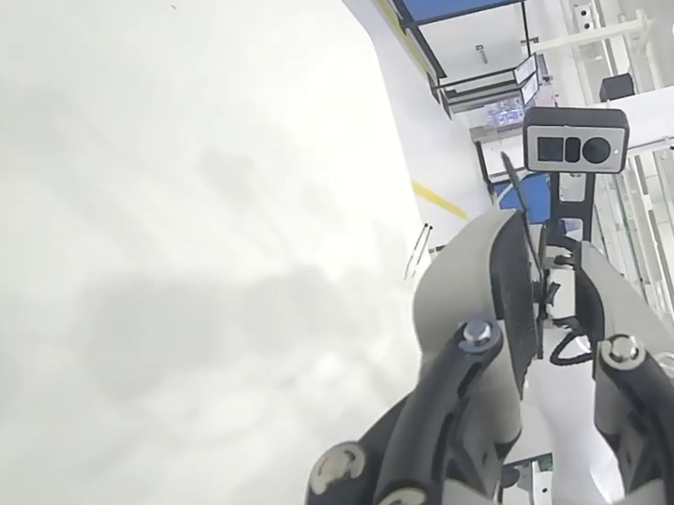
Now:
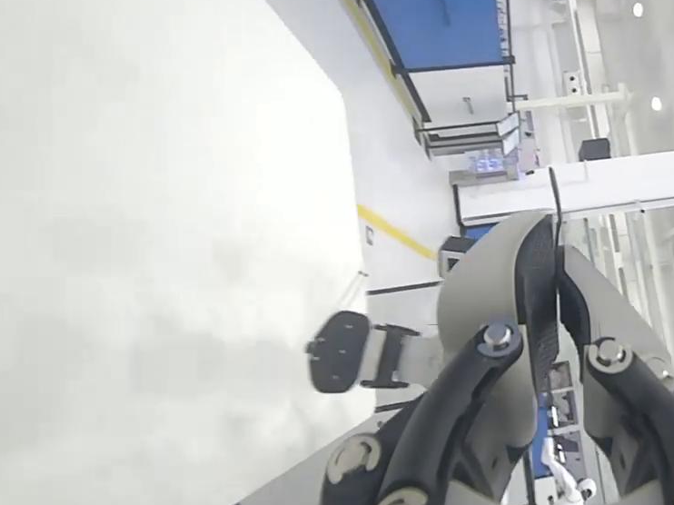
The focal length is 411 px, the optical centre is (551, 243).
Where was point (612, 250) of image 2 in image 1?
[640, 193]
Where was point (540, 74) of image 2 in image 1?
[549, 12]
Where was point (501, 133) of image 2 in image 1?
[520, 81]
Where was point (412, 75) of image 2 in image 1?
[422, 28]
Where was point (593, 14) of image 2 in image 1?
out of view
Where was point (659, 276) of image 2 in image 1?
out of view
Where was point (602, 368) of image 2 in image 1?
on the gripper
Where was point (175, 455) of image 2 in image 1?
[290, 424]
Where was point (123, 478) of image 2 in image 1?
[245, 454]
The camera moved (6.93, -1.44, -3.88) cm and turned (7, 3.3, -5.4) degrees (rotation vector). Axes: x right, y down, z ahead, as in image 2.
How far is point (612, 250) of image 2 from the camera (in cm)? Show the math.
Same point in image 1: (640, 193)
Lens distortion: small
Corrected for the turn = (640, 193) rotated by (-7, -3.3, 5.4) degrees = (617, 251)
Disparity in x = 617 - 612 = 5 px, too small to triangulate
Depth ≈ 548.8 cm
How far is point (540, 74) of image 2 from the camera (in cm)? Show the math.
Same point in image 1: (549, 12)
Lens distortion: small
Corrected for the turn = (549, 12) rotated by (-7, -3.3, 5.4) degrees = (544, 74)
Disparity in x = 544 - 540 = 4 px, too small to triangulate
Depth ≈ 516.3 cm
